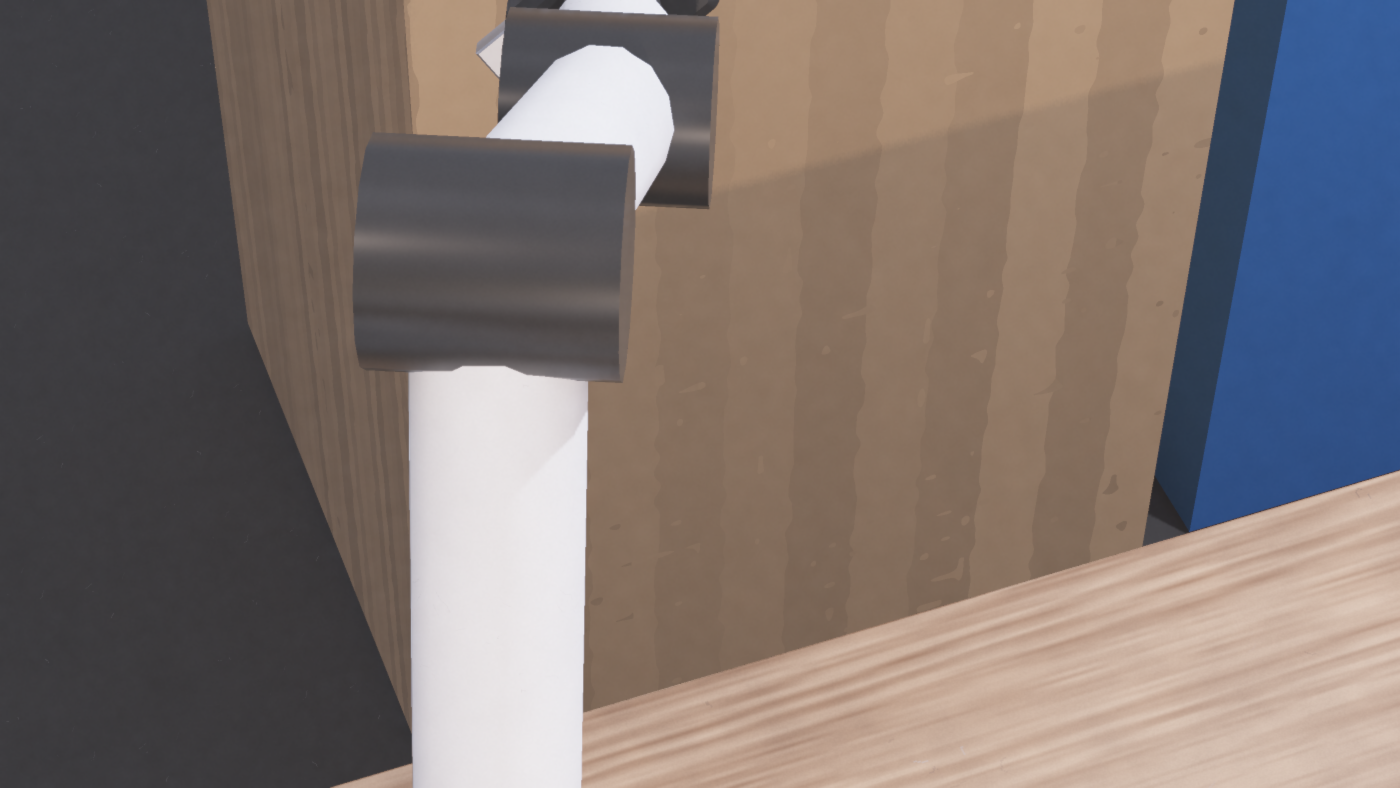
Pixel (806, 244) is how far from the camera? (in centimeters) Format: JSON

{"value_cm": 202}

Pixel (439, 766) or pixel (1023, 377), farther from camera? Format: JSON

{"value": "pixel (1023, 377)"}

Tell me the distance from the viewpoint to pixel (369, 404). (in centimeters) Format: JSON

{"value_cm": 223}

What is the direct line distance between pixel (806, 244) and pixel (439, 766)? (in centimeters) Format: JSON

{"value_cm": 98}

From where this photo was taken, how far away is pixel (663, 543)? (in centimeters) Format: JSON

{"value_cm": 218}

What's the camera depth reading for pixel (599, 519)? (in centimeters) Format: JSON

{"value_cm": 214}

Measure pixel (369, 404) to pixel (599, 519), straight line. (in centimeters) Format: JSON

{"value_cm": 19}

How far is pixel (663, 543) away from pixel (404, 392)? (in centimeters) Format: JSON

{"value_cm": 21}

